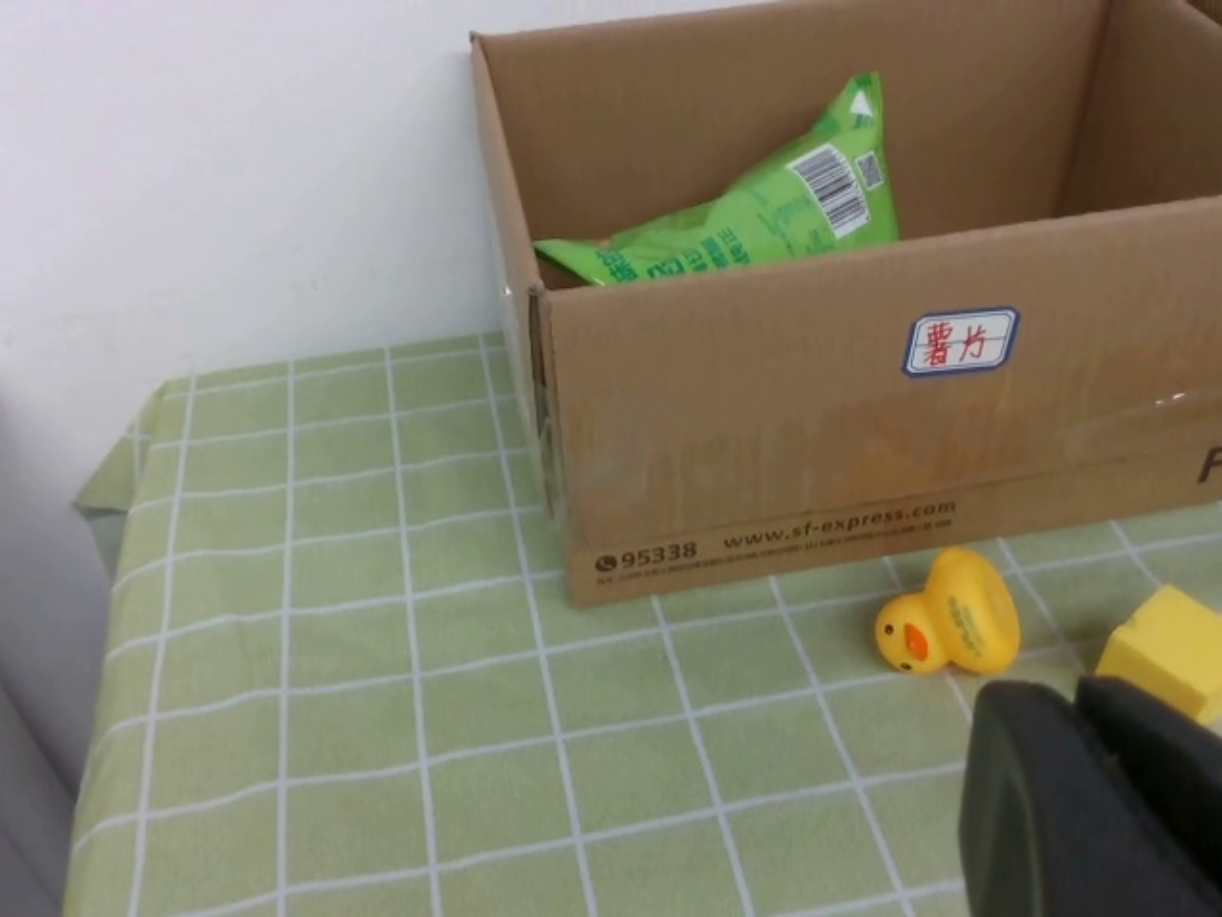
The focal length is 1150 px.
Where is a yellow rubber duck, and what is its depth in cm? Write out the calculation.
Location: (961, 619)
Endpoints: (883, 608), (1017, 611)
Apparent span = sqrt((1017 - 883)^2 + (611 - 608)^2) = 134 px
True span: about 4.8 cm
Distance = focal length * true span / apparent span = 1150 * 4.8 / 134 = 41.2 cm
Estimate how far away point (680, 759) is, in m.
0.42
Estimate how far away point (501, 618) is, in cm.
47.1
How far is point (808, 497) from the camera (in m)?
0.45
